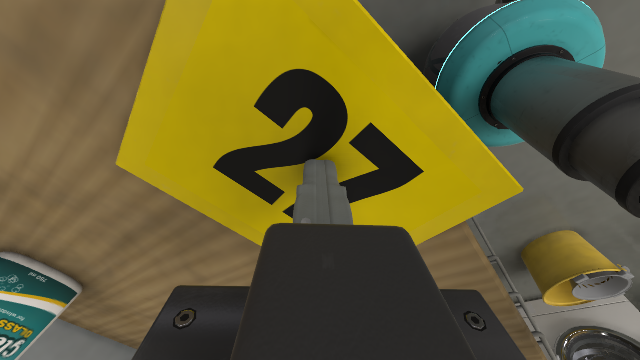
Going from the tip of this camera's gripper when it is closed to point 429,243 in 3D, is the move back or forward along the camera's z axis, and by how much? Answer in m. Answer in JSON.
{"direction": "forward", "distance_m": 0.045}

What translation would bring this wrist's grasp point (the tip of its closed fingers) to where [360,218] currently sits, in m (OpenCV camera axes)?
(0.034, 0.039, 0.027)

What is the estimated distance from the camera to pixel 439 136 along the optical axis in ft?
0.480

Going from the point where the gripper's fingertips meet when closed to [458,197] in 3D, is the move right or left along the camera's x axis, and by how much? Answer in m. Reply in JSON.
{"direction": "right", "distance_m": 0.102}

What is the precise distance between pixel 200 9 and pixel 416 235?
8.40 inches

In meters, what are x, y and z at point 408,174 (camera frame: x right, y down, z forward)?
(0.062, -0.004, 0.165)

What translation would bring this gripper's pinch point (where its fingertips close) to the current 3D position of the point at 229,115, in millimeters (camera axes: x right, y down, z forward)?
(-59, -35, -16)

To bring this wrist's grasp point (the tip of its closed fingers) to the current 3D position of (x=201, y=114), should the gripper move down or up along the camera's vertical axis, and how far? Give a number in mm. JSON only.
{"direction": "up", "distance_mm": 36}

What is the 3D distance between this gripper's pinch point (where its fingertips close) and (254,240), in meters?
0.110

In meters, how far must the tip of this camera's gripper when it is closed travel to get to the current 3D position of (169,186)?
0.131

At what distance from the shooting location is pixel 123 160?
0.610 ft

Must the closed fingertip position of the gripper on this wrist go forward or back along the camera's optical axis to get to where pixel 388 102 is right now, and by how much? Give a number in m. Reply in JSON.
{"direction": "back", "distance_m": 0.032}

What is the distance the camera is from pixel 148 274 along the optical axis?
12.02 inches

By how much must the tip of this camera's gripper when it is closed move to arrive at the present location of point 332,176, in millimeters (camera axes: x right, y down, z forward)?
(8, 5, -26)

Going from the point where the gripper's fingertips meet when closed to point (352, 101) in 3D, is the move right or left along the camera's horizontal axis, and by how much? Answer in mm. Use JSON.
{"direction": "right", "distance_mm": 20}

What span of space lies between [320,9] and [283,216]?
149mm

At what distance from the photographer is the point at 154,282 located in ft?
1.040

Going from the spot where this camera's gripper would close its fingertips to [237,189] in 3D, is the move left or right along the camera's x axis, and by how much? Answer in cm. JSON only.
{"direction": "left", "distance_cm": 6.7}

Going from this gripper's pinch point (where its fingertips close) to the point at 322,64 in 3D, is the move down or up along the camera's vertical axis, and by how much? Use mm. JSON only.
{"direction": "up", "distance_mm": 57}

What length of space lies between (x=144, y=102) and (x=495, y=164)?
23.4cm
